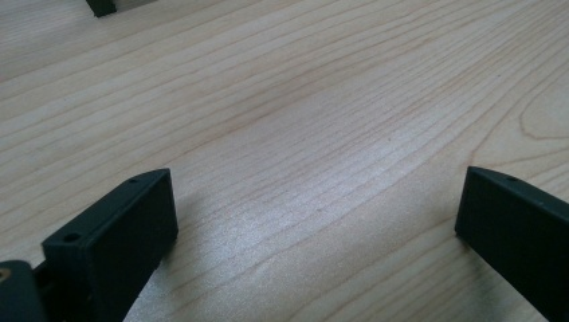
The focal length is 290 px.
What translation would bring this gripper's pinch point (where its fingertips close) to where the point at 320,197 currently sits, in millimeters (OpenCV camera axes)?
(7, 11, 25)

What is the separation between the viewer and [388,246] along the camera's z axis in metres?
0.127

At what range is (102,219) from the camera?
0.211 feet

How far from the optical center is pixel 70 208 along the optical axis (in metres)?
0.136

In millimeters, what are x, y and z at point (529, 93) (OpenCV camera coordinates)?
(142, -39, 167)

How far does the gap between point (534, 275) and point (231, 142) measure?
0.415ft

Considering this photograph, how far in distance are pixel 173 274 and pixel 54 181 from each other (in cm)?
7.9

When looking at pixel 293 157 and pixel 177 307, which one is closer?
pixel 177 307

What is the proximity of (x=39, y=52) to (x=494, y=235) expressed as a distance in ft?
0.837

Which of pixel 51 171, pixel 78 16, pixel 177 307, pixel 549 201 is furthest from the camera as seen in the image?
pixel 78 16

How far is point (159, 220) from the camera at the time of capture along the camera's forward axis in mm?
86

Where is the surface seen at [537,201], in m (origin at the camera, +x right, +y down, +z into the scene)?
(0.063, 0.010, 0.071)

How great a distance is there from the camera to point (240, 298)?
0.387 ft

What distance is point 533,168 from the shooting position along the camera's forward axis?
0.473ft

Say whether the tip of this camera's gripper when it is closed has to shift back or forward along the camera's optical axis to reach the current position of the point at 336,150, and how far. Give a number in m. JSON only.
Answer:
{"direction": "forward", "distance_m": 0.037}

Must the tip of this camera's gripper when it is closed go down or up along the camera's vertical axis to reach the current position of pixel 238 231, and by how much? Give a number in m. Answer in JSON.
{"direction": "down", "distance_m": 0.025}

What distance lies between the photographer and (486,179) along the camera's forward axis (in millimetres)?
85

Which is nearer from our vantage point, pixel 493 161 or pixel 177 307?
pixel 177 307

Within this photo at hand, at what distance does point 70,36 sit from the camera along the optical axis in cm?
19.2

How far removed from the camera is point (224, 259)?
0.125 meters

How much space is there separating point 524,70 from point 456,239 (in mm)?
122

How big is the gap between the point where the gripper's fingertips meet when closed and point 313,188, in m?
0.029

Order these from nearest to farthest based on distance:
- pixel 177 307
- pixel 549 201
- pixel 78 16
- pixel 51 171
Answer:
1. pixel 549 201
2. pixel 177 307
3. pixel 51 171
4. pixel 78 16

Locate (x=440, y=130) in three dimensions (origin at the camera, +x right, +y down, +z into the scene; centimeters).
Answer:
(8.4, -1.6, 15.5)

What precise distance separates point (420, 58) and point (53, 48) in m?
0.234

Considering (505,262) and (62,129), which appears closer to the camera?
(505,262)
